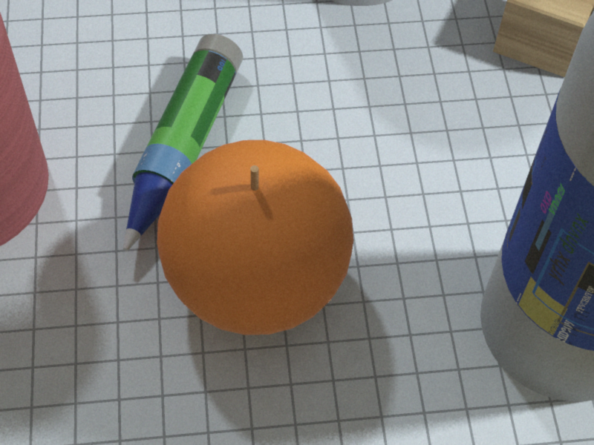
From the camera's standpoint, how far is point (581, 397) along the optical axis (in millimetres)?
355

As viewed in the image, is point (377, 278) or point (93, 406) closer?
point (93, 406)

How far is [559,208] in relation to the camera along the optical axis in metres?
0.28

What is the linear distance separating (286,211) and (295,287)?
0.02 meters

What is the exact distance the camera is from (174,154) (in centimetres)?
38.5

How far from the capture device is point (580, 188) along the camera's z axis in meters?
0.27

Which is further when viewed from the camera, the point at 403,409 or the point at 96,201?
the point at 96,201

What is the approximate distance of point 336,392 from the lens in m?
0.36

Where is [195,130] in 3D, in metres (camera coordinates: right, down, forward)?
(-0.038, -0.034, 0.393)

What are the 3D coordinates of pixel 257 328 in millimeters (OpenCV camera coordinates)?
(-13, 34, 339)

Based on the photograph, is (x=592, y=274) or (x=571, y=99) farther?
(x=592, y=274)

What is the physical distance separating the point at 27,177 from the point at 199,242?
0.08m

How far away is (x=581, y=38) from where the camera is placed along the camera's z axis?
25.9 cm

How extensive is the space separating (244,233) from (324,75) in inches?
5.05

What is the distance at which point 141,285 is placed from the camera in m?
0.38

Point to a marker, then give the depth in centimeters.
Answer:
[182, 129], 39.1 centimeters

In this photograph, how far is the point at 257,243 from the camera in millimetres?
322

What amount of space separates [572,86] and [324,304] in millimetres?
119
